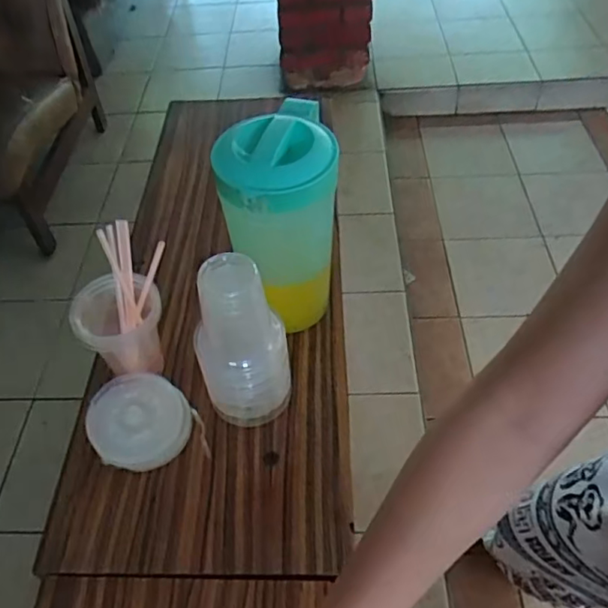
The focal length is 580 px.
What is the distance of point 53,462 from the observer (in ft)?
3.989

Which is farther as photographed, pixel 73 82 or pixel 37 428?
pixel 73 82

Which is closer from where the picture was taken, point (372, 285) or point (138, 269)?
point (138, 269)

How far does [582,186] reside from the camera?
192.5 centimetres

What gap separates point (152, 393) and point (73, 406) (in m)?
0.788

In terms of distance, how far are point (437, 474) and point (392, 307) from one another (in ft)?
3.559

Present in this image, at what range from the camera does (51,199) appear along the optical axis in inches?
64.25

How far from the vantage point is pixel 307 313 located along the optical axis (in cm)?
67.7

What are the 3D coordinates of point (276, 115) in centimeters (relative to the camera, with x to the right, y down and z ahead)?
(-2.7, -18.4, 55.5)

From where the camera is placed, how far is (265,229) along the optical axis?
0.555m

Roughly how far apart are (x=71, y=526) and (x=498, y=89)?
6.599ft

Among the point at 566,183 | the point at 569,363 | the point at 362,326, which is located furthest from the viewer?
the point at 566,183

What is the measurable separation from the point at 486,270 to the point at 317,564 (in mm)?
1275

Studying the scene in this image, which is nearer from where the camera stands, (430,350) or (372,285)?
(430,350)

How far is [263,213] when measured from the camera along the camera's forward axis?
529 millimetres

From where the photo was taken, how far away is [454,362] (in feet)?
4.591

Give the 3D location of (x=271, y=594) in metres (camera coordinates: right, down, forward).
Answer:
(-0.029, 0.256, 0.524)

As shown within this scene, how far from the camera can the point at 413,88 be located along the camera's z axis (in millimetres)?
2072

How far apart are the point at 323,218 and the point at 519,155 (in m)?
1.585

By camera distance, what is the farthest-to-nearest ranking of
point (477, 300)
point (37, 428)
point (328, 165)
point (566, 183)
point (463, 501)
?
point (566, 183) > point (477, 300) > point (37, 428) > point (328, 165) > point (463, 501)

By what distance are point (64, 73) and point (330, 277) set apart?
4.491ft

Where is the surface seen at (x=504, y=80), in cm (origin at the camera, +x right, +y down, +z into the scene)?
(72.8, -81.1, 206.2)

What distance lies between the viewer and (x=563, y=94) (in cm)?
205.5
